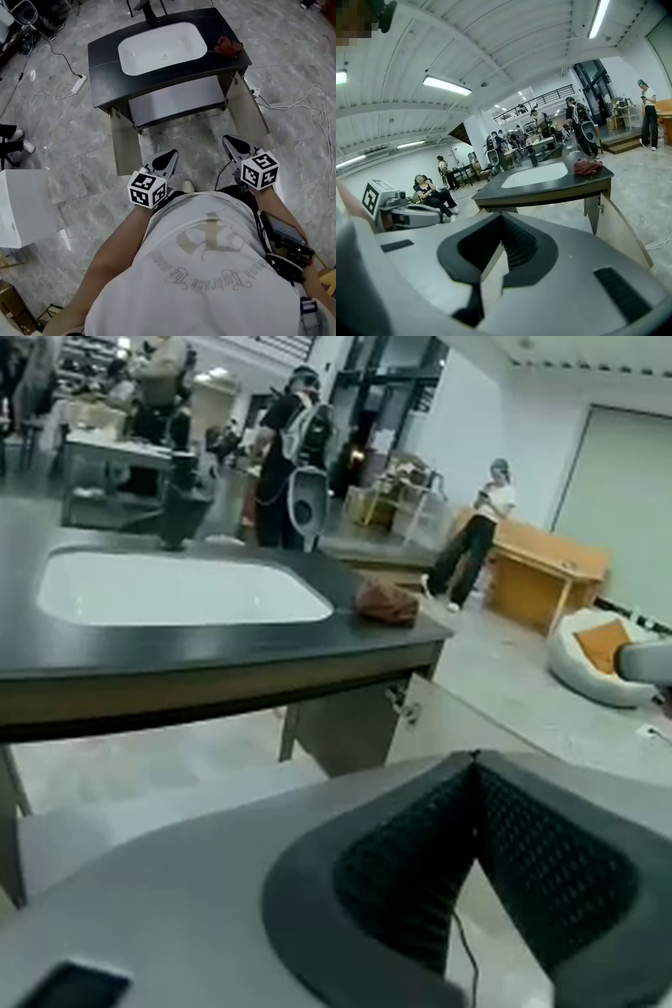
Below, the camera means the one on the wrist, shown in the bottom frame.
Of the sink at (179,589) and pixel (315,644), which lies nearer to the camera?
pixel (315,644)
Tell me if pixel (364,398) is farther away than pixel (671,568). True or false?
True.
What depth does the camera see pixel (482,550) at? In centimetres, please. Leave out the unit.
302
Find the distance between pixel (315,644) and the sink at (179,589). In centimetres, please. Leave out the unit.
25
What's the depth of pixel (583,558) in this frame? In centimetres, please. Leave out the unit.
284
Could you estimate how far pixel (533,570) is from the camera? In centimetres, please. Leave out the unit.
315
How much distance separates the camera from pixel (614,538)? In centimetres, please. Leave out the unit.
281
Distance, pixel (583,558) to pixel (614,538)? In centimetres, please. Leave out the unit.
50
